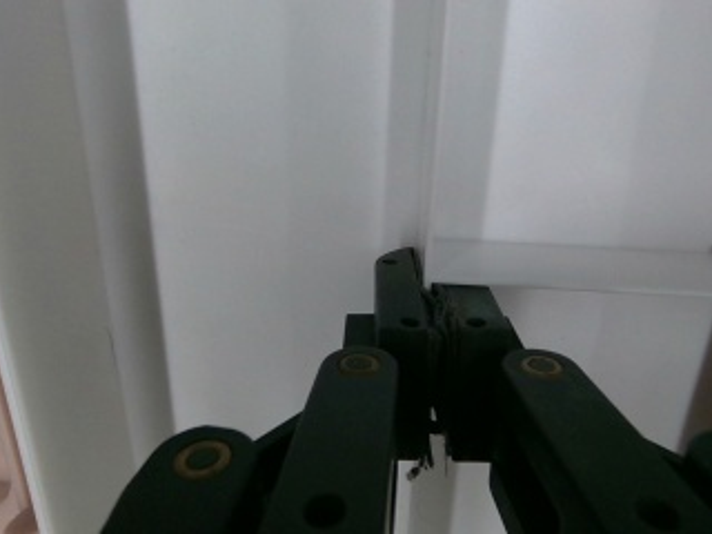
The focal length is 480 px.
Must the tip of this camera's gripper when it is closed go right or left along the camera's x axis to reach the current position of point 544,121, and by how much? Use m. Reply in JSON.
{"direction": "right", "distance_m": 0.032}

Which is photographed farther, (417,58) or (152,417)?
(152,417)

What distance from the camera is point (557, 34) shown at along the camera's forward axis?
11.0 cm

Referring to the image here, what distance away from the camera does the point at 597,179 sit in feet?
0.41

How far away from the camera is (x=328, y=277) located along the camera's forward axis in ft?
0.50

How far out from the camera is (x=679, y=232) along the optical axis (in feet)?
0.43

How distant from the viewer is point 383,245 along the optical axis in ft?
0.48

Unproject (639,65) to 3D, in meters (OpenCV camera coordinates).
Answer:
(0.068, -0.048, 0.111)

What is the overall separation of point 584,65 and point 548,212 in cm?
3.9

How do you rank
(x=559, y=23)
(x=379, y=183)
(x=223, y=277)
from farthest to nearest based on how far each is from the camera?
(x=223, y=277) > (x=379, y=183) > (x=559, y=23)

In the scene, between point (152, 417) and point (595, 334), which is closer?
point (595, 334)

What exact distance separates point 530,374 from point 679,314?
103mm

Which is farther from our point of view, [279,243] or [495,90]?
[279,243]

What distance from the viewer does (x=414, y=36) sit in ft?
0.39

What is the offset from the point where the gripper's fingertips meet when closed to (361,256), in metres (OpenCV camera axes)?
(-0.014, -0.011, 0.036)

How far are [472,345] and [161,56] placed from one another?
11.0 centimetres

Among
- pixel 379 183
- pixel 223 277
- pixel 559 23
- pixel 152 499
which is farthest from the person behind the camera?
pixel 223 277

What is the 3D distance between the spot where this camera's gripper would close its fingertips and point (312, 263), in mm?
50

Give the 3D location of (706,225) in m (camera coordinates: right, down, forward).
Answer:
(0.098, -0.012, 0.129)

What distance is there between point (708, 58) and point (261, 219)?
0.404ft

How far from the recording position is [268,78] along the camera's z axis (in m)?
0.13

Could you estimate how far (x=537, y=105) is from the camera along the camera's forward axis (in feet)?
0.39

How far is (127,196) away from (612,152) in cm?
13.9

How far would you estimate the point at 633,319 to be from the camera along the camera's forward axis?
0.14 m

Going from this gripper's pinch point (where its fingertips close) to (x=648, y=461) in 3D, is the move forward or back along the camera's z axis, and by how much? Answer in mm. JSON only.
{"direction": "back", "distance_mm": 61}

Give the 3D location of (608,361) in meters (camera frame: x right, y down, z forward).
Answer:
(0.083, 0.031, 0.154)

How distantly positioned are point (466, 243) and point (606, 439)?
8.5 centimetres
